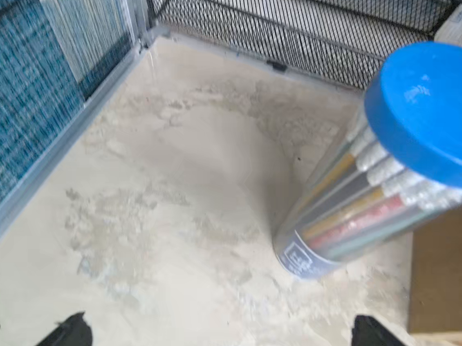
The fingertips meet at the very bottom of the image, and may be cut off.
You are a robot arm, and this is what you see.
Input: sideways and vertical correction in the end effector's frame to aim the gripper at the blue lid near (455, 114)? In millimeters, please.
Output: 94 to the right and 58 up
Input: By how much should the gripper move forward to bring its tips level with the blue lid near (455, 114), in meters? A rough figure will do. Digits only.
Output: 0.05
